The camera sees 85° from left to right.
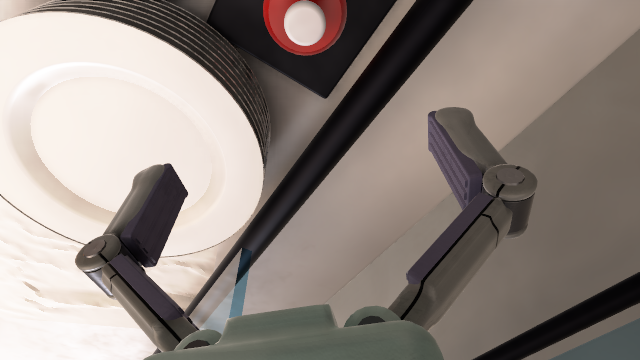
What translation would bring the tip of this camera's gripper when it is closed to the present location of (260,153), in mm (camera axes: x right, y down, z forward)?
(-46, -14, 189)

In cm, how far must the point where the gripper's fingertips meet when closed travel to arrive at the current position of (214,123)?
19.4

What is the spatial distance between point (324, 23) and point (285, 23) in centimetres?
2.9

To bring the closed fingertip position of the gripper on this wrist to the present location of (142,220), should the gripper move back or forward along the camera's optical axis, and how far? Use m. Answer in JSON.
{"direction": "back", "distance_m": 0.022}

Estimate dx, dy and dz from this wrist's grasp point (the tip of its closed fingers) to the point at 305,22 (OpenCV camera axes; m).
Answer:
(-0.003, -0.109, 0.135)

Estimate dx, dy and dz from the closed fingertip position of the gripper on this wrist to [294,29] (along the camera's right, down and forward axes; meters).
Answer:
(-0.012, -0.105, 0.138)

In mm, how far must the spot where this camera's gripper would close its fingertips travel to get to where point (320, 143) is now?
201

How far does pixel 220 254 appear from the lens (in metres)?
0.547

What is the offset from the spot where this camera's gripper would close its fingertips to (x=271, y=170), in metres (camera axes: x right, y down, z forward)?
(-0.054, -0.002, 0.319)

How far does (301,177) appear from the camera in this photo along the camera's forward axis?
1.146 feet

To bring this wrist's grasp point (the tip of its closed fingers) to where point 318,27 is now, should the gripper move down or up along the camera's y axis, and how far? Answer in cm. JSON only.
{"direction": "up", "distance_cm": 10.6}

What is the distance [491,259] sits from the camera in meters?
1.124

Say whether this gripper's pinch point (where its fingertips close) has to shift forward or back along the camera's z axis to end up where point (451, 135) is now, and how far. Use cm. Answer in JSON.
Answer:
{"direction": "back", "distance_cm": 2.4}

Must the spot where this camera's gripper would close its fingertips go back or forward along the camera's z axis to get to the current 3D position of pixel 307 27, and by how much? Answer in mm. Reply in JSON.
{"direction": "forward", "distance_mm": 138}

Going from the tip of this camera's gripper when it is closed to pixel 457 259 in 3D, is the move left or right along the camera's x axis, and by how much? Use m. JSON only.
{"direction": "right", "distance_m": 0.036}

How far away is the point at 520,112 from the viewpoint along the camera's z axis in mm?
406

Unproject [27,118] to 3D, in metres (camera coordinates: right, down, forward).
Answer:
(-0.251, -0.053, 0.301)

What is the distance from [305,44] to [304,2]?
3.0 cm

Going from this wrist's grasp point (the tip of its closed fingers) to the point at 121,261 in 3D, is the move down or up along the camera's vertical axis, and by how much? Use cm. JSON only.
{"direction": "down", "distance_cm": 3.1}
